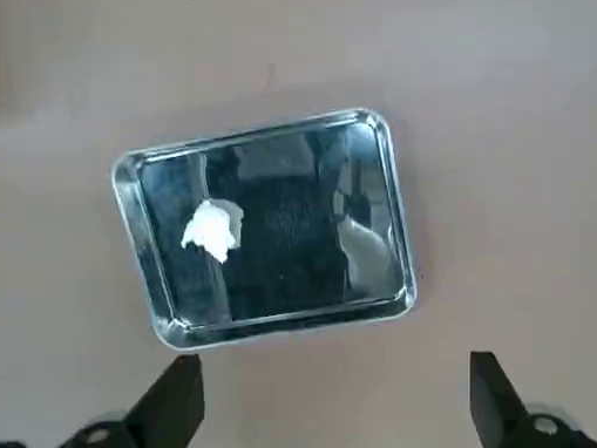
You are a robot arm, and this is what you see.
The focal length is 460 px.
Can the hand, opened 450 mm, get around the metal tray?
yes
